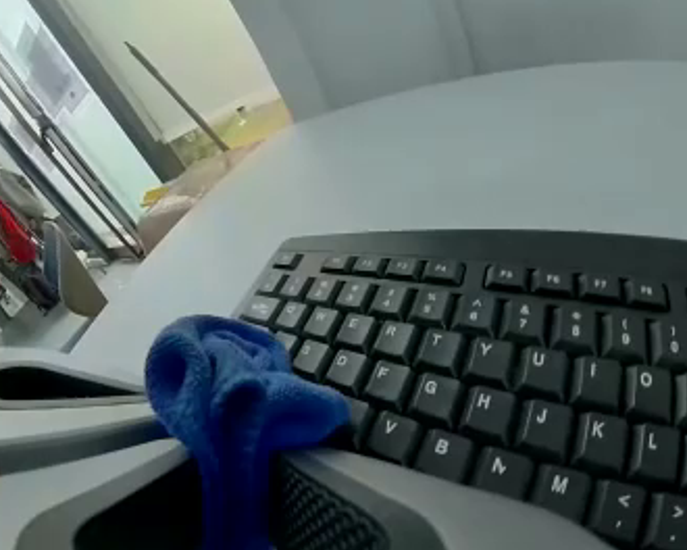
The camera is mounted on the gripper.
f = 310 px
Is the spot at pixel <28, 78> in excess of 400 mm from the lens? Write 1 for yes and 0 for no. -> 1
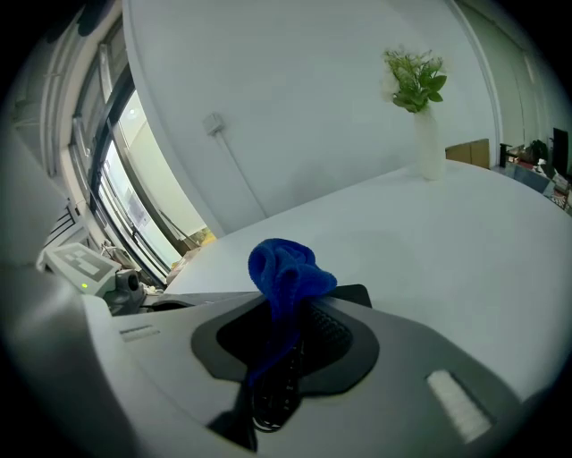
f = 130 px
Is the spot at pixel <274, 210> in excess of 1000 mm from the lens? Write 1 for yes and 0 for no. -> 0
